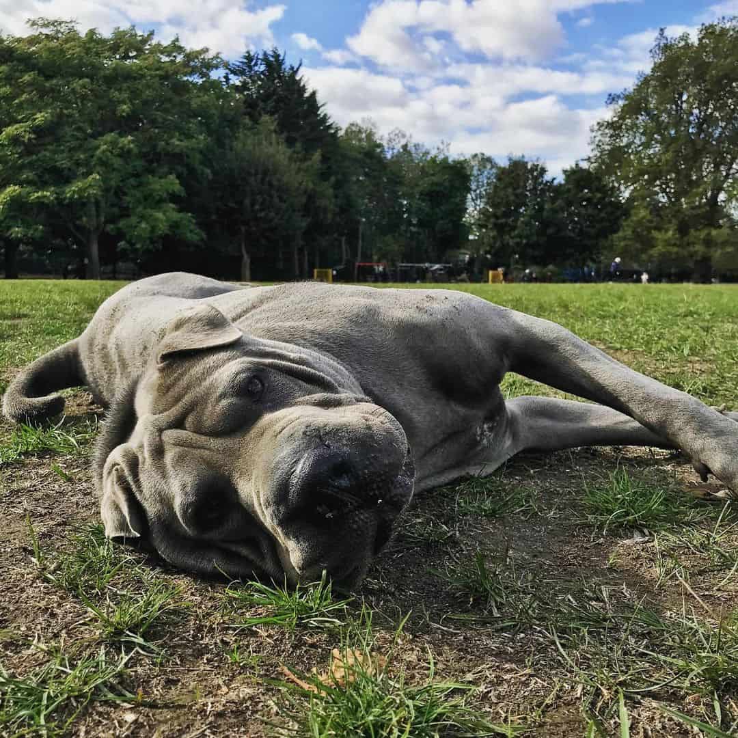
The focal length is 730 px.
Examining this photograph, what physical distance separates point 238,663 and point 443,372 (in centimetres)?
189

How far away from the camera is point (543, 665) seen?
2006 millimetres

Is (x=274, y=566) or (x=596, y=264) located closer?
(x=274, y=566)

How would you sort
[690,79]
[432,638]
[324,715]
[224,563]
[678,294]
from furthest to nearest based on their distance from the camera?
1. [690,79]
2. [678,294]
3. [224,563]
4. [432,638]
5. [324,715]

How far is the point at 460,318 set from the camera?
147 inches

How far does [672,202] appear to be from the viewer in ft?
161

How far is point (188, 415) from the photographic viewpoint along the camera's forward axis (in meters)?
2.59

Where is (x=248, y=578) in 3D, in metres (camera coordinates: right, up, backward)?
(-0.43, -0.74, -2.59)

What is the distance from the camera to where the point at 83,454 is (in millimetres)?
4227

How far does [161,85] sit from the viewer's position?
129 ft

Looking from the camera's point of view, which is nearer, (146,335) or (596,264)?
(146,335)

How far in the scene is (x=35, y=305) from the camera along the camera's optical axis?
11.0 m

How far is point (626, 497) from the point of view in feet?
10.2

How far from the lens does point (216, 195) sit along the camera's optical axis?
138ft

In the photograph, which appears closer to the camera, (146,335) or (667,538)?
(667,538)

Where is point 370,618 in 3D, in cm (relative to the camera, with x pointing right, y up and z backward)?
(0, -73, -213)

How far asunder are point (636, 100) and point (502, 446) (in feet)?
168

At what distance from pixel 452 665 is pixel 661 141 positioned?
5198 cm

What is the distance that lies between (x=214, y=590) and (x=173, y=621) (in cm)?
23

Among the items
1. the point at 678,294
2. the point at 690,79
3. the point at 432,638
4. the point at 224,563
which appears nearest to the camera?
the point at 432,638

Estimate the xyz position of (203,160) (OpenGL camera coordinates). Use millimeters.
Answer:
(-9414, 11909, -41656)

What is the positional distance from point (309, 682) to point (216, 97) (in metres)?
46.0

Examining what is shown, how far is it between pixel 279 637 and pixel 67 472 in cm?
218
